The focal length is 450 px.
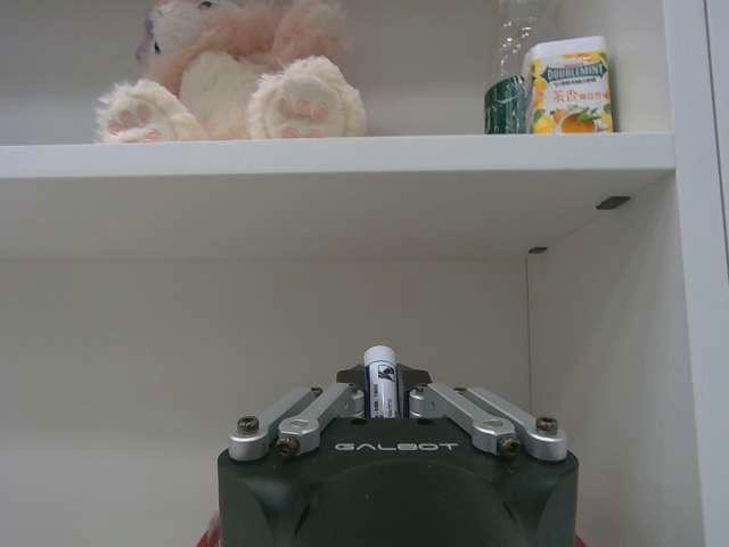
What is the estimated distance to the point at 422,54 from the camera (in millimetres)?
474

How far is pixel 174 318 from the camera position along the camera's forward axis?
456 millimetres

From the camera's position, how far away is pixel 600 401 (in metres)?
0.274

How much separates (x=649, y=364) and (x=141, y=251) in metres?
0.405

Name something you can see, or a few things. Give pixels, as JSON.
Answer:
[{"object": "white-capped pen", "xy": [379, 381]}]

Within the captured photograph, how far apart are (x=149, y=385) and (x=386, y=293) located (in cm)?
25.7

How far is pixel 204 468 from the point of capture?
43.2cm

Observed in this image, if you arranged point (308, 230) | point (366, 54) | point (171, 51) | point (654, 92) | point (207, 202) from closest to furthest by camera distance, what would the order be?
1. point (654, 92)
2. point (207, 202)
3. point (308, 230)
4. point (171, 51)
5. point (366, 54)

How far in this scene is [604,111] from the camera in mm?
250

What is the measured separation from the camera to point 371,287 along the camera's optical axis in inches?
17.48

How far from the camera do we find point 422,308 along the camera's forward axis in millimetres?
438

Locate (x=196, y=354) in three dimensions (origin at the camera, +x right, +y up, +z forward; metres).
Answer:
(-0.165, -0.079, 0.449)

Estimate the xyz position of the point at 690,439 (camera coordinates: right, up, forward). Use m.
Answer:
(0.142, -0.070, 0.190)

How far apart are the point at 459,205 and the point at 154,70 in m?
0.321

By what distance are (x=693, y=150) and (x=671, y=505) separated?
0.162 meters

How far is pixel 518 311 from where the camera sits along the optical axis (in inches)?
16.91

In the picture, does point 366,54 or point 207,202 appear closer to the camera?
point 207,202

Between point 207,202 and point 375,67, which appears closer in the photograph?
point 207,202
